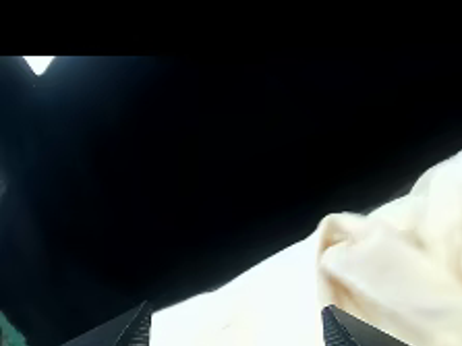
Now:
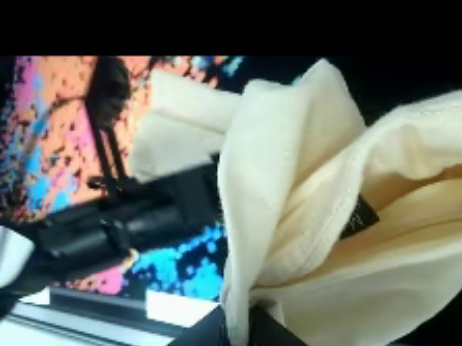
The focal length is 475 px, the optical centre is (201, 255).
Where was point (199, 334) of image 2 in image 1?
on the gripper
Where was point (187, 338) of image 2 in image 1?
on the gripper
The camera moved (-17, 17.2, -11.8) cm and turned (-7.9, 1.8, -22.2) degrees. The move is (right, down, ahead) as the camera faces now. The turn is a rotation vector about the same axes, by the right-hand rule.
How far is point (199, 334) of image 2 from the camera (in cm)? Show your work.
Match in image 1: it moves with the camera, so can't triangulate
Estimated depth: about 14.0 cm
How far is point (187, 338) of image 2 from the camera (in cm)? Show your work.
Match in image 1: it moves with the camera, so can't triangulate
Estimated depth: about 14.1 cm
